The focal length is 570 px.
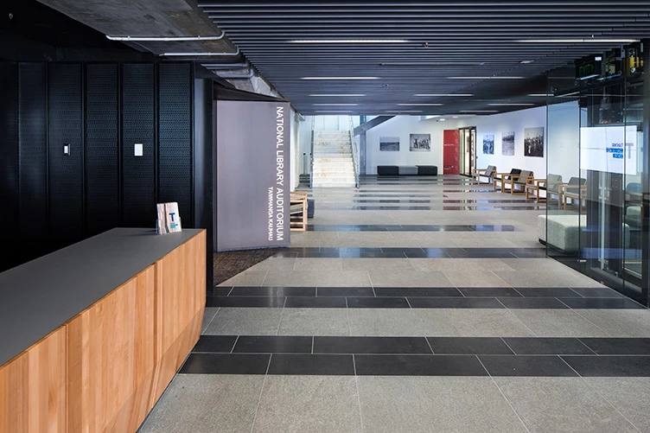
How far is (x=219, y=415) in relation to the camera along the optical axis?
3.32 meters

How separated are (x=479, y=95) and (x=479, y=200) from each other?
11.4ft

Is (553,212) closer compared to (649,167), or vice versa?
(649,167)

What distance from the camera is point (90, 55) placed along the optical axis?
27.0 ft

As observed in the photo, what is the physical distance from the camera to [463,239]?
31.9 ft

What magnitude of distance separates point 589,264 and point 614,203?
89cm

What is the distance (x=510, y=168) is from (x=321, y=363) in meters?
19.5

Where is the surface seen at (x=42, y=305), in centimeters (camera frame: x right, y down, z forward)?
(-122, 38, 247)

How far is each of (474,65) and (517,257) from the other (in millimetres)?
3121

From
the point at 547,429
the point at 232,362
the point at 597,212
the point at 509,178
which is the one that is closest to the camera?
the point at 547,429

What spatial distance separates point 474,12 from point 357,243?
15.1ft

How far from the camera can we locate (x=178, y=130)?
5.91m

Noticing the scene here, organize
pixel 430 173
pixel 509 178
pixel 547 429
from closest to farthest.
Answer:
pixel 547 429 → pixel 509 178 → pixel 430 173

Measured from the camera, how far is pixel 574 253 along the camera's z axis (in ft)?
24.5

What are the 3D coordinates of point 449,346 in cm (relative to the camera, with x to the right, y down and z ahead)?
(97, 101, 448)

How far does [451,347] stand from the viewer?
14.6 feet

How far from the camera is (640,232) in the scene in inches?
240

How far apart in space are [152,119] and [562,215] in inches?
216

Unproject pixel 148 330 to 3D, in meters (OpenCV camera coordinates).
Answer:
(-0.98, 0.63, 3.18)

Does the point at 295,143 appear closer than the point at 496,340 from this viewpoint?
No

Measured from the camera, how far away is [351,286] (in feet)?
21.2

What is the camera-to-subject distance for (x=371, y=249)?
28.8 feet

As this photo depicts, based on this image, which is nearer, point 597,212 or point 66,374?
point 66,374
